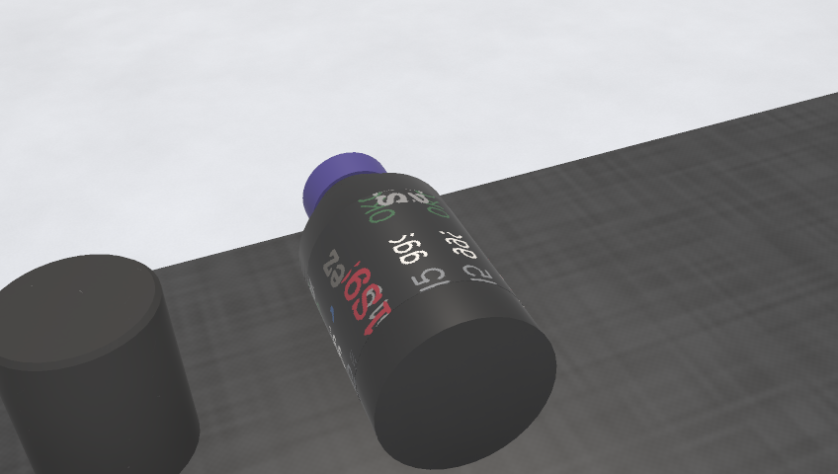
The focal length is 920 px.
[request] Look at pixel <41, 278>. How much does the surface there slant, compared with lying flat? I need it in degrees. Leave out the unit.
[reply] 0
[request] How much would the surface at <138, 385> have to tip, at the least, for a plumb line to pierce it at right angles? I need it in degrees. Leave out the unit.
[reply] 90
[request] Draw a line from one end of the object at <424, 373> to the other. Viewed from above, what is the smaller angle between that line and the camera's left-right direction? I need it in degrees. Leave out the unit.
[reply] 69
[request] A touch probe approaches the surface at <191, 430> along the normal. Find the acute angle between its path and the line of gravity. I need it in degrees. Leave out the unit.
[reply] 90
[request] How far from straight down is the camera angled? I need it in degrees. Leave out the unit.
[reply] 55
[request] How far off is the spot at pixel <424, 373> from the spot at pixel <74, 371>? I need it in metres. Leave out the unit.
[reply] 0.079
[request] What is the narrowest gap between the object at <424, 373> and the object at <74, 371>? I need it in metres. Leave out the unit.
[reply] 0.039
